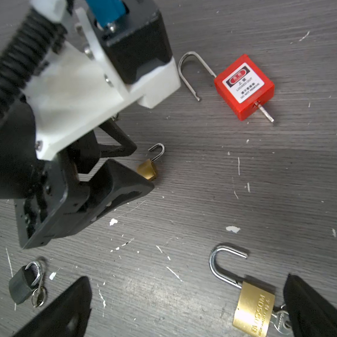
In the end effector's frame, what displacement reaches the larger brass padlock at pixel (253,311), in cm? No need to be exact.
It's 5 cm to the right, 8 cm down and 3 cm forward.
